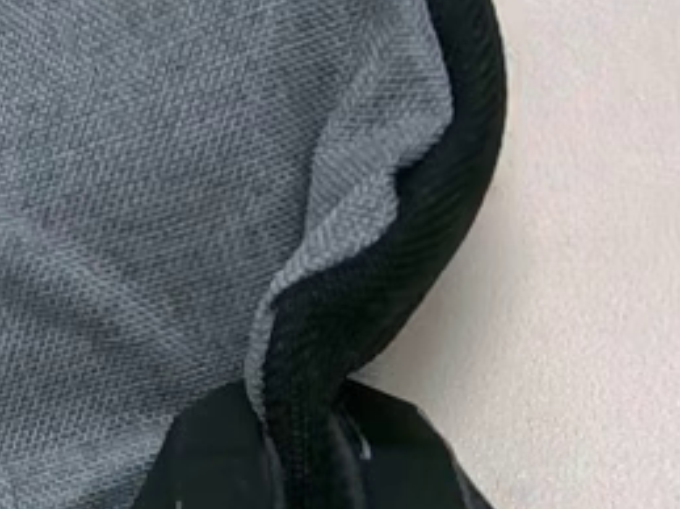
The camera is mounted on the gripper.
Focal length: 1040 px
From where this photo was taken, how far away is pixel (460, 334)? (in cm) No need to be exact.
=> 11 cm
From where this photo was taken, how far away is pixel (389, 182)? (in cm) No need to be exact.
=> 9 cm
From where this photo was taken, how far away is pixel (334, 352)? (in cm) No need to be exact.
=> 8 cm
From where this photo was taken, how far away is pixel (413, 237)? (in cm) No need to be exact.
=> 9 cm
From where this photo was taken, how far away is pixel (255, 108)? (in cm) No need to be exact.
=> 10 cm
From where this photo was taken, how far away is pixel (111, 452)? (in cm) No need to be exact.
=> 9 cm
